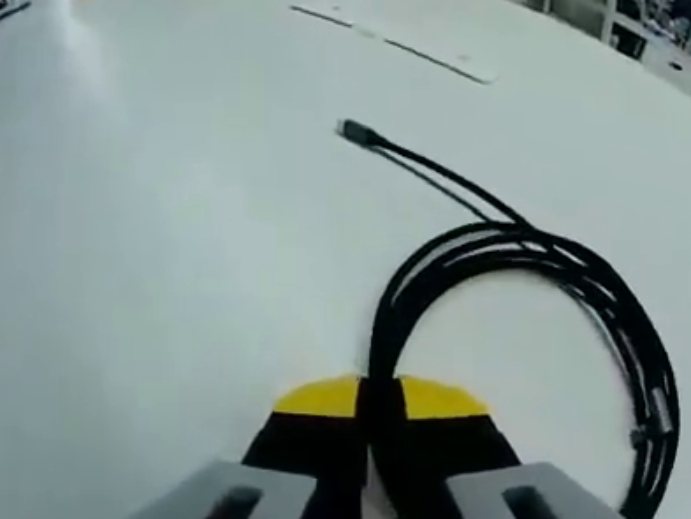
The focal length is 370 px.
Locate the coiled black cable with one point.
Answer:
(535, 317)

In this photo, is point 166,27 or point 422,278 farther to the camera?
point 166,27

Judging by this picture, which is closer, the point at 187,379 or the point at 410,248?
the point at 187,379

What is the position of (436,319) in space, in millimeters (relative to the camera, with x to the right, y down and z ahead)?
(38, 26, 152)

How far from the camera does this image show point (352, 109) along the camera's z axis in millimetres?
250

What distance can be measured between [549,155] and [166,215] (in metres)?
0.261

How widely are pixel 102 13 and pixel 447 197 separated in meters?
0.670

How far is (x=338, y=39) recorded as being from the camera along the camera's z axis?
1.140 ft

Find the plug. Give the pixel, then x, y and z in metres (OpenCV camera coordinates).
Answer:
(356, 129), at (0.006, -0.083, 0.227)

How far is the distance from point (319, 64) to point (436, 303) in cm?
24.8

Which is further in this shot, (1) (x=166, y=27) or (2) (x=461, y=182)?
(1) (x=166, y=27)

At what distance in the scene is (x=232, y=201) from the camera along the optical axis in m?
0.185

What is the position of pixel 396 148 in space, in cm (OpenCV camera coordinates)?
(3.1, -6.8, 21.8)

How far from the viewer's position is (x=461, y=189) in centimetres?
20.6

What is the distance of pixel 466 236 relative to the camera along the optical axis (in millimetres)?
179

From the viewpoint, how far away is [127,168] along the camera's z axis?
19.5 centimetres

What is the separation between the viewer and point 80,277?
0.479 feet

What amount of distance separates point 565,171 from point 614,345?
0.143m

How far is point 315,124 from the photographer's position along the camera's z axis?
0.235 meters
